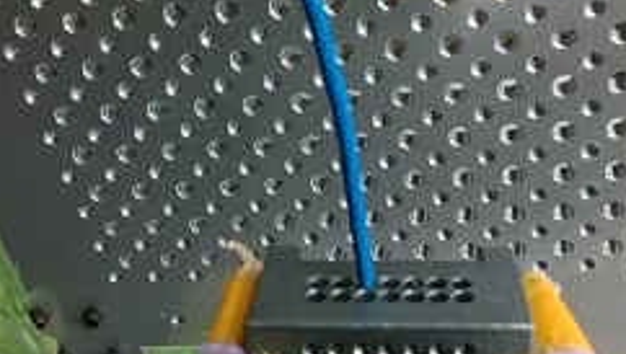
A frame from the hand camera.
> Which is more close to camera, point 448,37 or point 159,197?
Point 448,37
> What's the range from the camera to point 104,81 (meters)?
0.317 m
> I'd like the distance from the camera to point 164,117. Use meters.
0.323 m
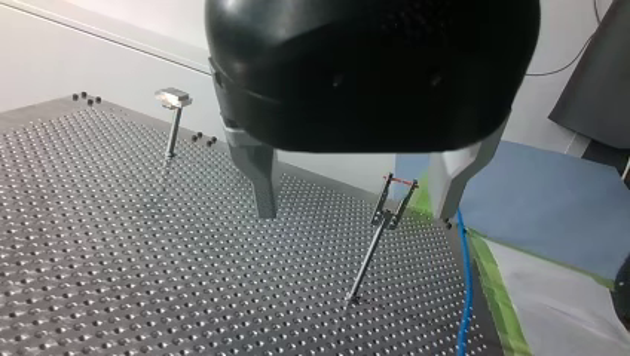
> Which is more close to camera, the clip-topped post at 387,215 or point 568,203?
The clip-topped post at 387,215
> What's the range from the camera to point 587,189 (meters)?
1.208 m
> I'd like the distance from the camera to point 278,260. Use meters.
0.580 m
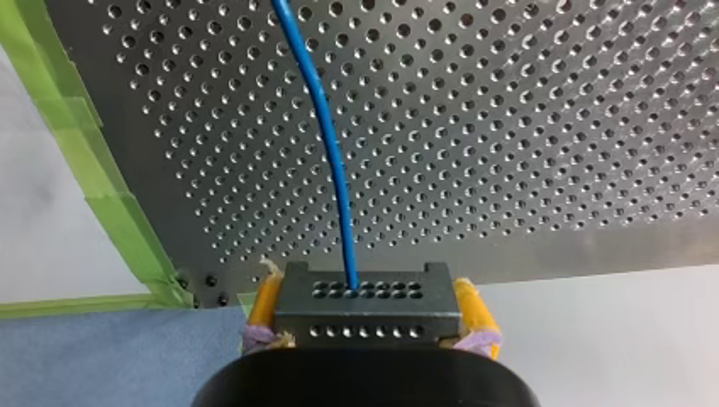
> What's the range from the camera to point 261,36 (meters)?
0.337 m
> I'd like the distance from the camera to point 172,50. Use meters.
0.344 m
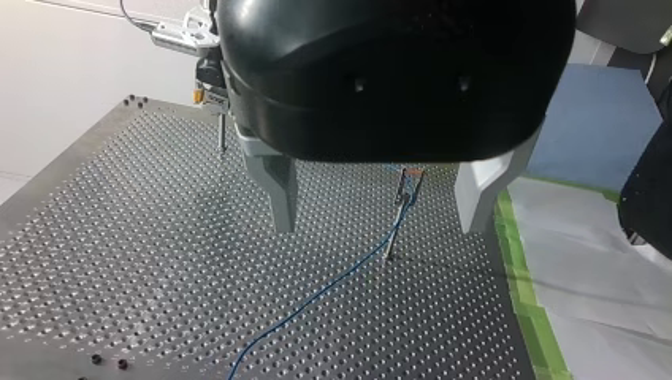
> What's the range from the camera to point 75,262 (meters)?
0.656 m
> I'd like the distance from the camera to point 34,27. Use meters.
1.479 m
